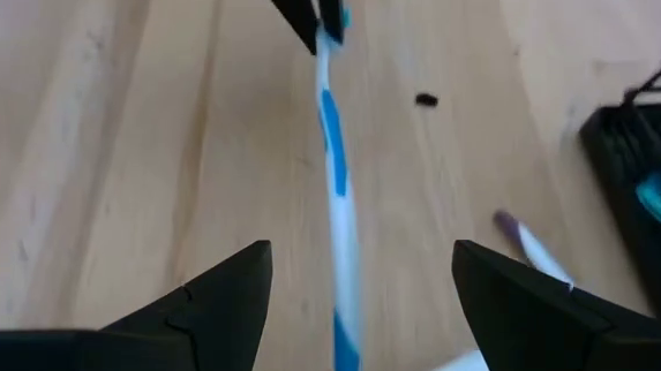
pixel [151, 277]/pixel [91, 112] closer to camera:
pixel [151, 277]
point-to-point distance pixel [91, 112]–pixel [151, 277] (inches):
4
pixel [402, 152] range from camera (inches):
8
Distance (pixel [55, 201], pixel [10, 179]) (inches):
1
pixel [402, 319] distance from lens (inches):
7
camera range to pixel [511, 318] (inches):
3
pixel [10, 179] observed depth (inches):
7
pixel [55, 201] z-depth (inches):
7
